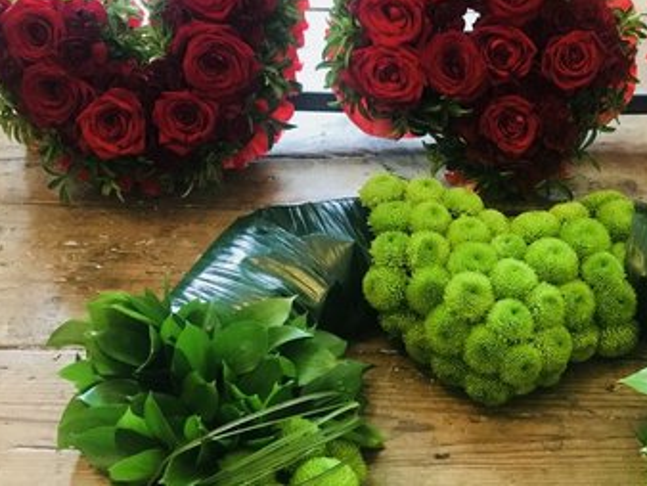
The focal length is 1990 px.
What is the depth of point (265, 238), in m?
1.40
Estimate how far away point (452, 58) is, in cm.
144.8
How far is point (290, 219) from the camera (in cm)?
142.0
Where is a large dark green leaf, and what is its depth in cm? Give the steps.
Position in the image: (290, 263)
Opposite edges: (182, 278), (366, 259)
Size in the image = sqrt((366 - 182)**2 + (278 - 259)**2) = 185 px
Real size ~ 12.8 cm
Depth = focal length * real size / size in the image = 1990 * 12.8 / 185 = 137.7 cm
